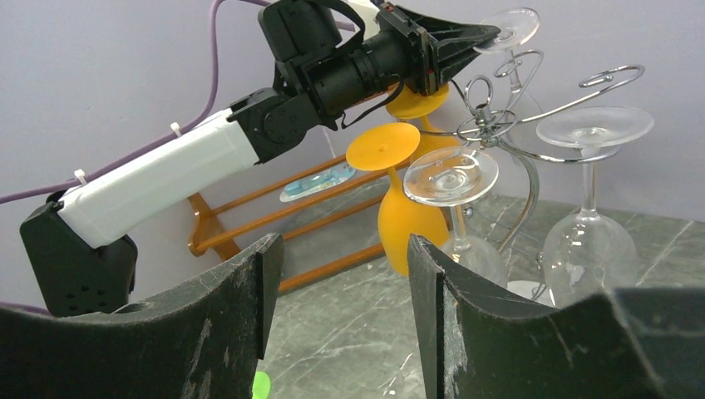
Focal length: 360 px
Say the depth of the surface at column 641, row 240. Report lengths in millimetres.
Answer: 545mm.
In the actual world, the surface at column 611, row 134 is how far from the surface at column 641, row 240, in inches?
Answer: 16.3in.
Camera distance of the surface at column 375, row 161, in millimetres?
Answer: 337mm.
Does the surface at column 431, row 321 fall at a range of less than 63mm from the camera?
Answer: No.
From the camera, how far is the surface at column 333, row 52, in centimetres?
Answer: 36.4cm.
